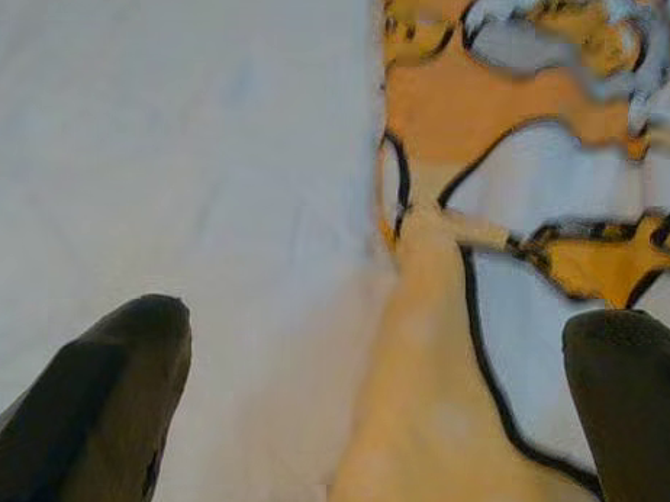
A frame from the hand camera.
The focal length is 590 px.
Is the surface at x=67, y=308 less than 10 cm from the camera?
Nope.
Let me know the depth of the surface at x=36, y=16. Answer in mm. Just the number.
439
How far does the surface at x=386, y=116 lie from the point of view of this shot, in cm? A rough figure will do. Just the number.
35
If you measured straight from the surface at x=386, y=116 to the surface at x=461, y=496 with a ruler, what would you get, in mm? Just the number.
253
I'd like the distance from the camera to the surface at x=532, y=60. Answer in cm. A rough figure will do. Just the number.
40
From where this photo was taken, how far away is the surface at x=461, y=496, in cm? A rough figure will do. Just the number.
14
